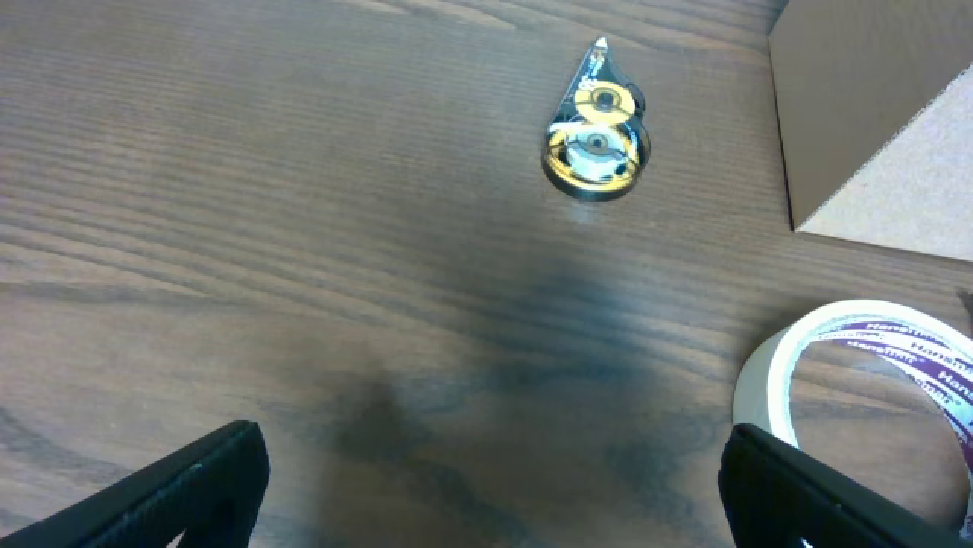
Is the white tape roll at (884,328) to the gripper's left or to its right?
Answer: Right
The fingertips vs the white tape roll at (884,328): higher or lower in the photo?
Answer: Lower
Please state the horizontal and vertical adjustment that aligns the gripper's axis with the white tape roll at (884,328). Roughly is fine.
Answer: Right 14 centimetres, down 2 centimetres
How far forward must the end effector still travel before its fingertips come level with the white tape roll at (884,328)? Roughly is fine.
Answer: 8 centimetres
